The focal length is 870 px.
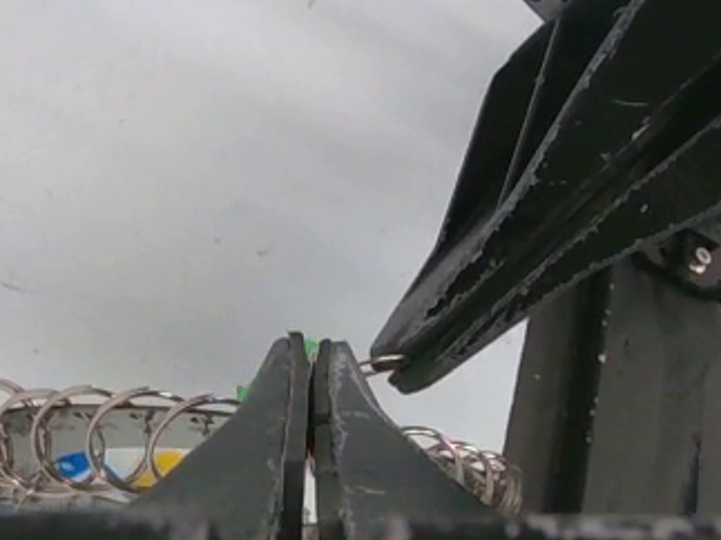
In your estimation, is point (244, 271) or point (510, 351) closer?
point (244, 271)

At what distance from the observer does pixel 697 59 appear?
0.462 feet

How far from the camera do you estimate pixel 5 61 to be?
0.384 m

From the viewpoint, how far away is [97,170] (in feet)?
1.243

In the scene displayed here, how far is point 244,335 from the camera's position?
1.223ft

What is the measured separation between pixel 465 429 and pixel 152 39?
240mm

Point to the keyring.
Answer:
[23, 429]

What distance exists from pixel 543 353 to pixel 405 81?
0.165 metres

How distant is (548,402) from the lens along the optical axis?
1.429ft

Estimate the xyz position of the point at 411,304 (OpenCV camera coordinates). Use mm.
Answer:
(10, 7, 171)

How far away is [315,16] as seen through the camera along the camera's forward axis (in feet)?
1.561

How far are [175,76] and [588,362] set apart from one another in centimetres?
25.2

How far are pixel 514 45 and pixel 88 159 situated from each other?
0.915ft

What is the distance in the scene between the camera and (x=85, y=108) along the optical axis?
39.0 cm

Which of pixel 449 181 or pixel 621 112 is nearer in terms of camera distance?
pixel 621 112

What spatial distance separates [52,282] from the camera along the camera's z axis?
1.141 feet

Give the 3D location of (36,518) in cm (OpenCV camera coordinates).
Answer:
(-1.3, 1.0, 3.5)

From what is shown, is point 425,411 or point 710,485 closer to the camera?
point 425,411
